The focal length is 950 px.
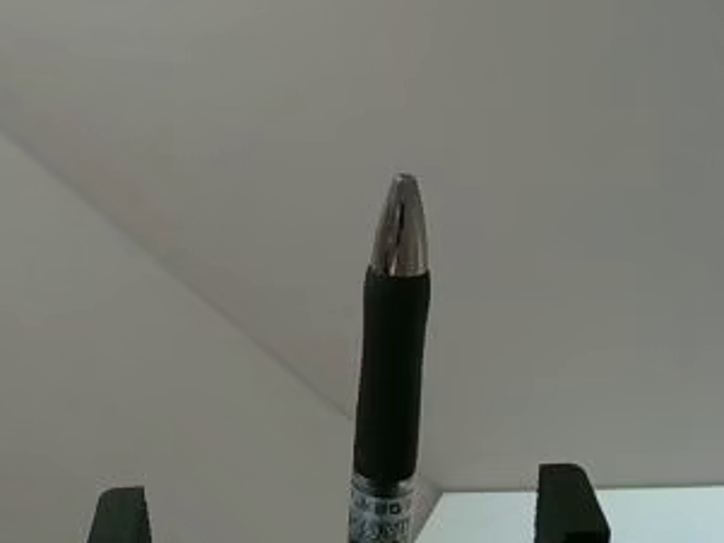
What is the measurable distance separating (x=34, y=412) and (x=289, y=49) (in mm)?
378

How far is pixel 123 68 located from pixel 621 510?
0.435m

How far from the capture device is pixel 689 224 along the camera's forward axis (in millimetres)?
424

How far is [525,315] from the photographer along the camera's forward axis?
0.563 metres

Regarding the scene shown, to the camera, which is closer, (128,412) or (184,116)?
(184,116)

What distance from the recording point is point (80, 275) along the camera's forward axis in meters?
0.725

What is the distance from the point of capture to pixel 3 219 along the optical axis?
27.68 inches

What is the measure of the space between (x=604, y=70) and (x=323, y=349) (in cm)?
42.1

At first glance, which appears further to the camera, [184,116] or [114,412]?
[114,412]

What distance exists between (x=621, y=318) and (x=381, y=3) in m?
0.221

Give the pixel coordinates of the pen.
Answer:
[388,371]

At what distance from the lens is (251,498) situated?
76.5cm

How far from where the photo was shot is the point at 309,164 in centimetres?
54.2

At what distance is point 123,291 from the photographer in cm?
74.0

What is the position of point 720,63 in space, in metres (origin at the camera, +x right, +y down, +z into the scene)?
(0.128, -0.075, 0.340)

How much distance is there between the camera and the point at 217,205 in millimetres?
648

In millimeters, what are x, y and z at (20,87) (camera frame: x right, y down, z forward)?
(-239, -129, 645)
